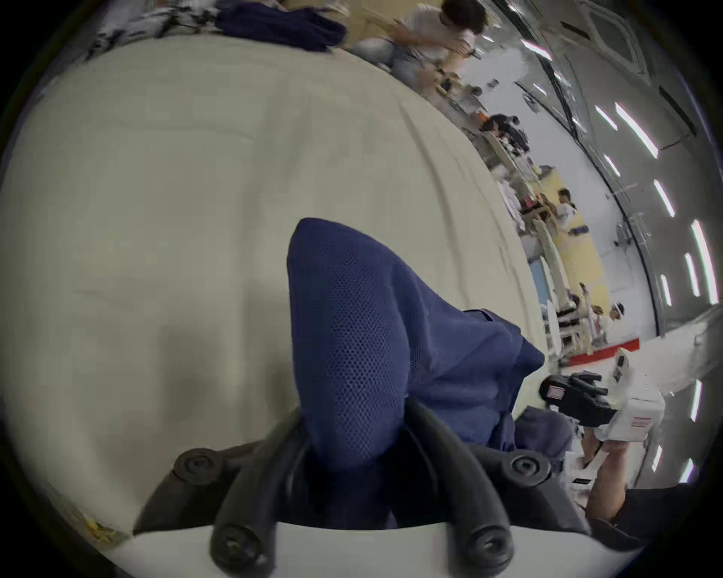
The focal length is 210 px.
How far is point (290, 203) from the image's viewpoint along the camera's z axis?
0.163 meters

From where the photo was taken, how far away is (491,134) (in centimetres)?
284.7

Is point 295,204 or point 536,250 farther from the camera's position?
point 536,250

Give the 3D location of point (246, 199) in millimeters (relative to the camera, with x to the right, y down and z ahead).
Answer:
(-89, -71, 142)

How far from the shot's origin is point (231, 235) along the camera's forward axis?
13.0 cm

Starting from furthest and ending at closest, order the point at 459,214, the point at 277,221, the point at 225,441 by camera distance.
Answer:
the point at 459,214 > the point at 277,221 > the point at 225,441

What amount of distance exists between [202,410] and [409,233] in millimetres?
251

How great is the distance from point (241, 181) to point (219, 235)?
0.175 ft

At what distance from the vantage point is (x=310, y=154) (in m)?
0.190

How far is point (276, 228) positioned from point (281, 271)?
35mm

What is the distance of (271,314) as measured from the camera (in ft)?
0.437

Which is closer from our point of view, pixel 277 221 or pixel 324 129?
pixel 277 221

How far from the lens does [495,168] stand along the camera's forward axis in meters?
2.869

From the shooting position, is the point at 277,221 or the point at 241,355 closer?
the point at 241,355

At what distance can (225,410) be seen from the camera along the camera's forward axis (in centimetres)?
9.9

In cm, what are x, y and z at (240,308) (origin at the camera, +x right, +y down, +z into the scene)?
(-7.7, 1.2, 12.3)

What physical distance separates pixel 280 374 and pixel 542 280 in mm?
2722

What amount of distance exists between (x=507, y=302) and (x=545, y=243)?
9.390ft

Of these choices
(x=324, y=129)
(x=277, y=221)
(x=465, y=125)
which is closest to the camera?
(x=277, y=221)

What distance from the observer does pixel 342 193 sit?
0.197 metres

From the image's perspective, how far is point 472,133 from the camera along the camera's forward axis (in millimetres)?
3434

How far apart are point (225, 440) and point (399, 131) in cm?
48.2

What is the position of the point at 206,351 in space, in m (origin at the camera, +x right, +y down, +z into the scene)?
(-0.093, 0.037, 0.104)
